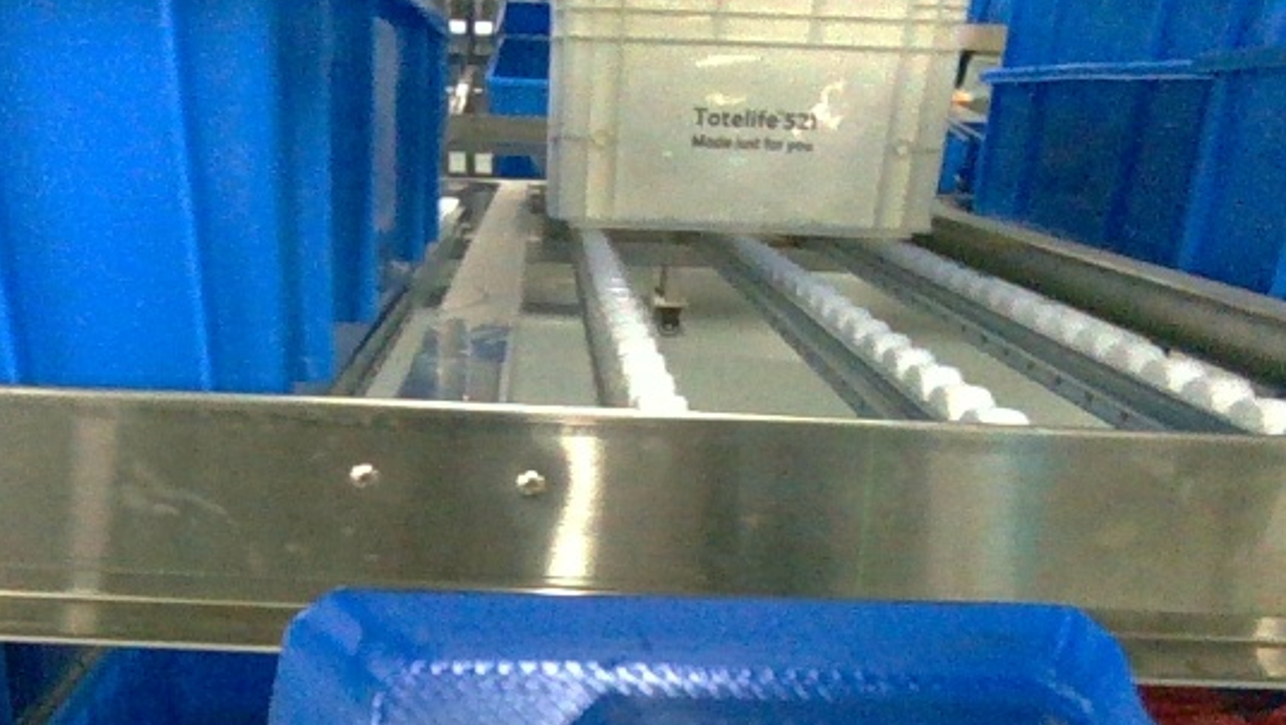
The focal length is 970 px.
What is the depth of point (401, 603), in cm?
8.0
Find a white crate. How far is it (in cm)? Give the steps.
Location: (713, 106)
Edges: (550, 100), (945, 115)
Span in the image = sqrt((945 - 550)^2 + (115 - 100)^2) = 395 px
Real span: about 37.4 cm
Distance from the camera = focal length * real span / span in the image = 970 * 37.4 / 395 = 91.8 cm
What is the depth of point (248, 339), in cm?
33.0
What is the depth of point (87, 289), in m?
0.322
